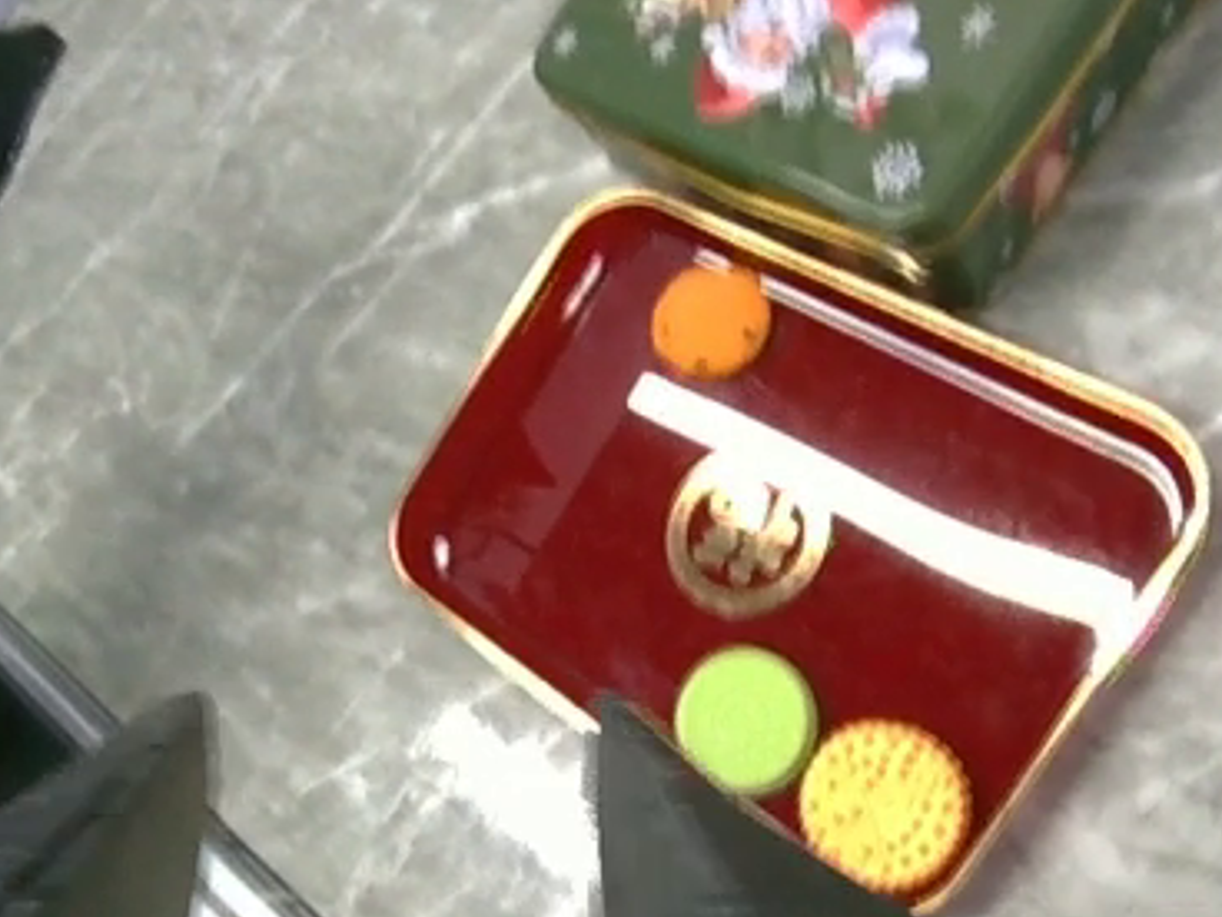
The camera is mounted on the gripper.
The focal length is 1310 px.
**How far off is the gold emblem from whoever took this picture?**
around 433 millimetres

**is the gold emblem thinner than 40 millimetres across
Reply YES or NO.**
NO

**Guess how far the tin at 868,11 is from the lens.**
around 383 millimetres

**Please determine how far apart the tin at 868,11 and the gold emblem at 742,539 are.**
around 165 millimetres

**Judging from the image, how far is the orange cookie at 884,792 from the red tray at 1007,506?**
around 93 millimetres

